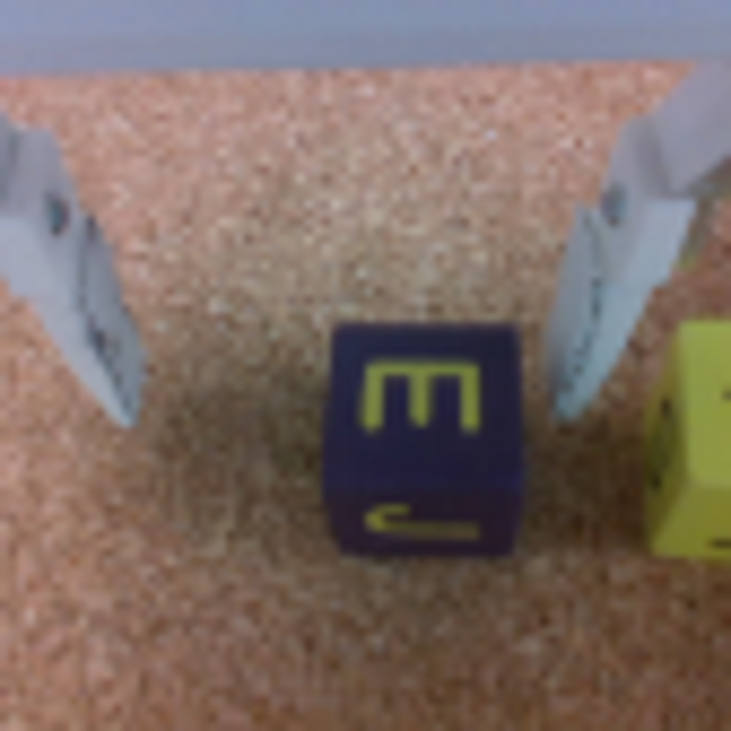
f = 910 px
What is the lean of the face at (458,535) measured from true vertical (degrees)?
2°
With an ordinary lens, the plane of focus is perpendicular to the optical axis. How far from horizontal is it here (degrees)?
32°
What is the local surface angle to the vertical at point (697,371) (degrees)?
87°
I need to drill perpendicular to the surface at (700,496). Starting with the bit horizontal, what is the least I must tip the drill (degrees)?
1°
